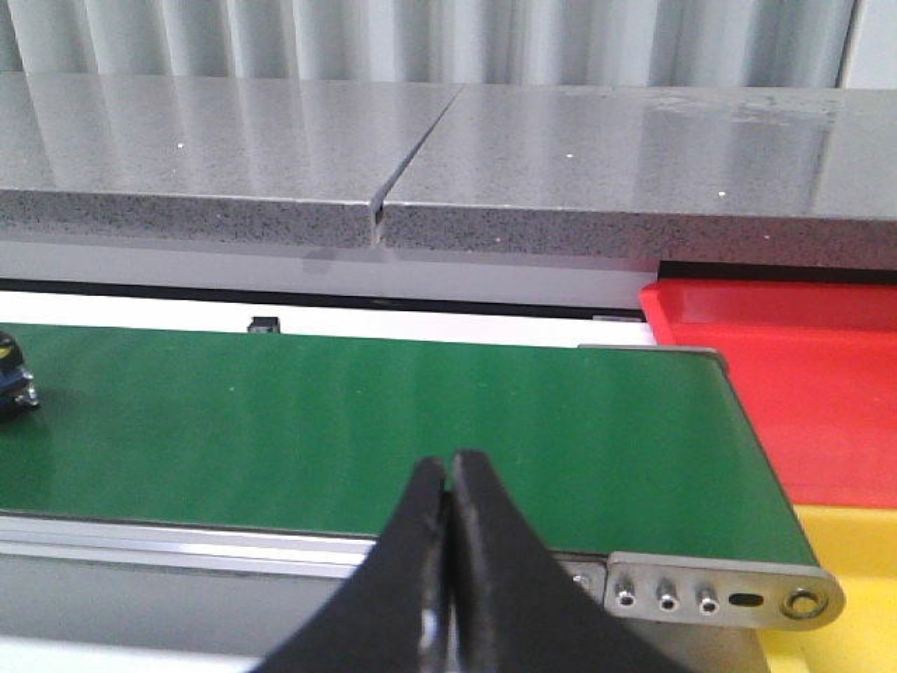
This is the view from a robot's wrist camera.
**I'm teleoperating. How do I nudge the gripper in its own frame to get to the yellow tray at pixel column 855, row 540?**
Relative to the jaws and in their own frame, the yellow tray is 0.187 metres right, 0.138 metres down and 0.170 metres forward.

